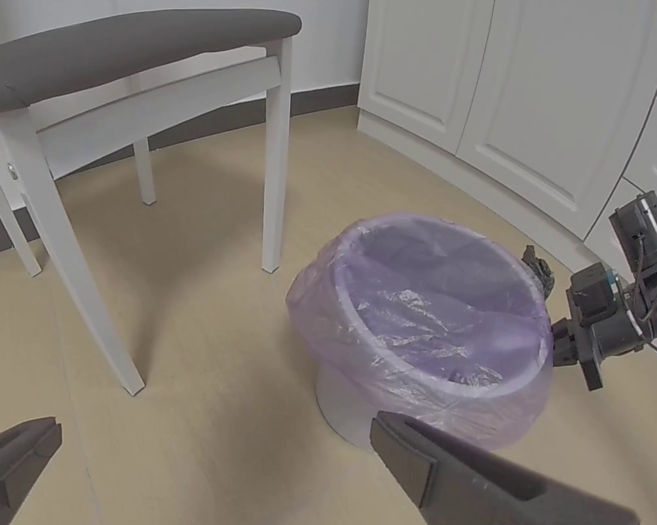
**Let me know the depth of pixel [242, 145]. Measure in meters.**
1.017 meters

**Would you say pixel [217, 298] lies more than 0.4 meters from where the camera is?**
Yes

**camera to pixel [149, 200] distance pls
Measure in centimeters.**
72.8 centimeters

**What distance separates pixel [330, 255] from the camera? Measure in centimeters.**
35.0 centimeters

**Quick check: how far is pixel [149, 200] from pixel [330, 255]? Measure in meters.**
0.586 meters

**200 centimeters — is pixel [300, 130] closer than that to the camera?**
Yes

